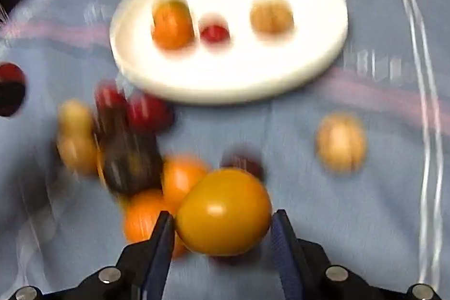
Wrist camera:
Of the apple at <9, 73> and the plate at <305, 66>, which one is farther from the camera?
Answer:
the plate
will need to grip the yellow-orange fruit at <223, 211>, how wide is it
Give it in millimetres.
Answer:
36 mm
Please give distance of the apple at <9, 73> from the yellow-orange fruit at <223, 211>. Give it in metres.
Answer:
0.189 m
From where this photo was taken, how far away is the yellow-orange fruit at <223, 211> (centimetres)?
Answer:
11.0 cm
